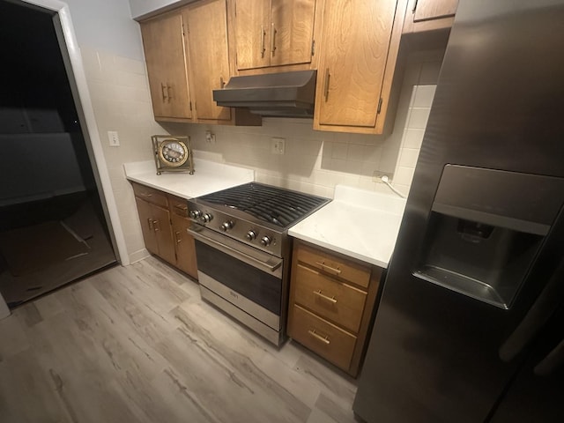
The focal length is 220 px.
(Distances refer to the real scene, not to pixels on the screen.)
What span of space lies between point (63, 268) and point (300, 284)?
231cm

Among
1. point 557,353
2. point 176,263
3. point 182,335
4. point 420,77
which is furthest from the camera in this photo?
point 176,263

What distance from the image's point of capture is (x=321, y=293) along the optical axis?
1.17 metres

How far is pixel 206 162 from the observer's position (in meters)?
2.20

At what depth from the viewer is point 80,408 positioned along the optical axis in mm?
1139

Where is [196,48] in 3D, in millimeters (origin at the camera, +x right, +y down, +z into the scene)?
(-590, -1123, 1541)

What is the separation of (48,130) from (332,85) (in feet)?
16.7

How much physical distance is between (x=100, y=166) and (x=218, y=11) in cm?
148

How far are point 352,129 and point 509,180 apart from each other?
674 millimetres

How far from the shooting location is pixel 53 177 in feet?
12.4

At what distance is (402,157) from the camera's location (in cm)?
129

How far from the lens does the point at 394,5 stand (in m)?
0.88

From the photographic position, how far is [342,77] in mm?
1071

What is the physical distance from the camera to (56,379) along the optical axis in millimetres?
1254

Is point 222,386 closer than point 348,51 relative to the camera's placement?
No

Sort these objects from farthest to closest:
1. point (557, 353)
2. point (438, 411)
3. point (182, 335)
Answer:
point (182, 335) > point (438, 411) > point (557, 353)

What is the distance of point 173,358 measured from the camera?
139 cm

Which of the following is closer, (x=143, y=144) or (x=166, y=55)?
(x=166, y=55)

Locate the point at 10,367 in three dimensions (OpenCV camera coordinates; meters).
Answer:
(-1.57, 0.90, 1.30)

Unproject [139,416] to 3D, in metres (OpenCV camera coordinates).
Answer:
(-0.71, 1.02, 1.12)

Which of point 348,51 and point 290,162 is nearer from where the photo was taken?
point 348,51

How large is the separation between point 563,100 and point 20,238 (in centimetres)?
416

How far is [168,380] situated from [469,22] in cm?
194
